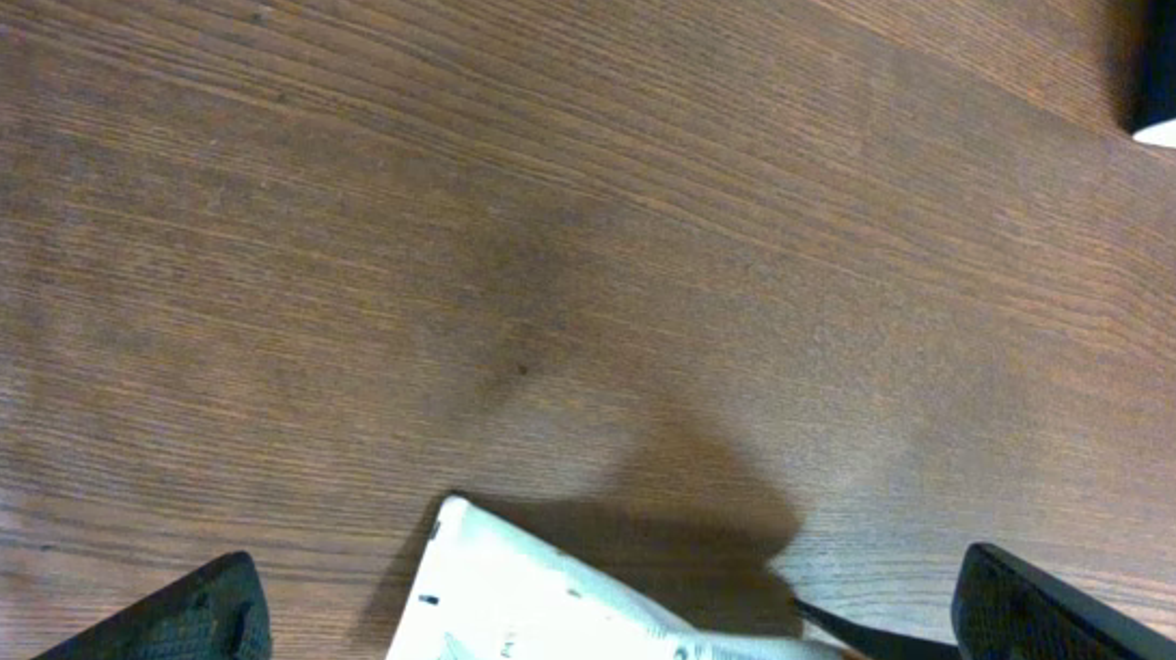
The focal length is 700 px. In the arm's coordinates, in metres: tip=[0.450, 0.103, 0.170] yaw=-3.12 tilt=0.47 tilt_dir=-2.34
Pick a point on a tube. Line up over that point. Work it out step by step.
Tube: pixel (529, 637)
Where the gripper would land: (449, 365)
Gap right in the image ~ 0.027 m
Gap up in the image ~ -0.108 m
Image right, in the arm's axes = (cos(yaw), sin(yaw)) = (cos(-3.12), sin(-3.12)) = (-1.000, -0.022)
Image up, in the arm's axes = (-sin(yaw), cos(yaw)) = (0.022, -1.000)
Move = gap right * image right + gap up * image up = 0.027 * (-1.000, -0.022) + (-0.108) * (0.022, -1.000) = (-0.029, 0.107) m
Target = tip + move = (0.450, 0.103) + (-0.029, 0.107) = (0.421, 0.210) m
Distance to move = sqrt((-0.029)**2 + 0.107**2) = 0.111 m
Lined up already (within 0.02 m)? 0.111 >= 0.02, so no
